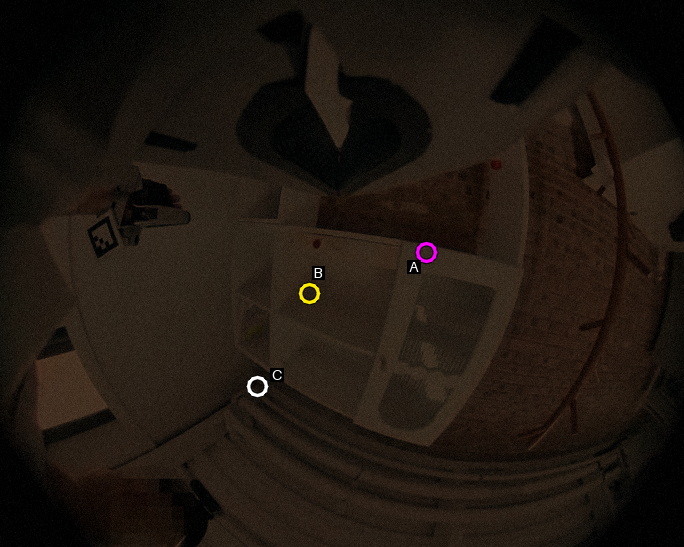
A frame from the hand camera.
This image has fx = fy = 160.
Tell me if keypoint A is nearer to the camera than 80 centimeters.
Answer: yes
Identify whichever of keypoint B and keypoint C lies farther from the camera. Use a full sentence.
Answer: Between keypoint B and keypoint C, the more distant from the lens is keypoint C.
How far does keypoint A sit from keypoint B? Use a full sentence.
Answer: The Euclidean distance from keypoint B to keypoint A measures 55.0 centimeters.
